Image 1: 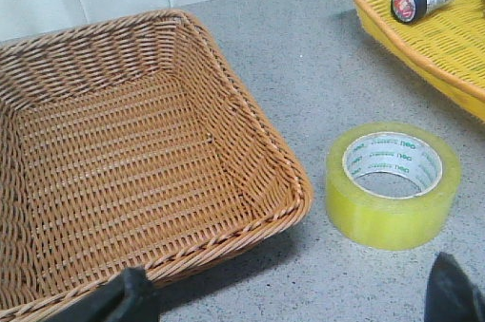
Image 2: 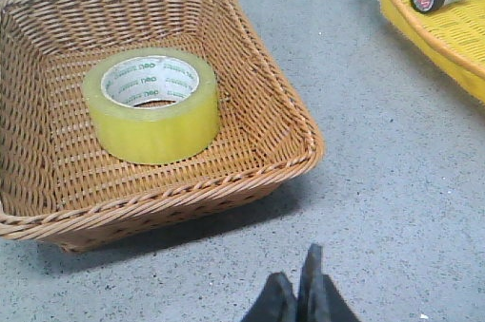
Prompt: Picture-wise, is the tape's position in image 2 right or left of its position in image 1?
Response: left

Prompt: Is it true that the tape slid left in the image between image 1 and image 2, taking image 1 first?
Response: yes

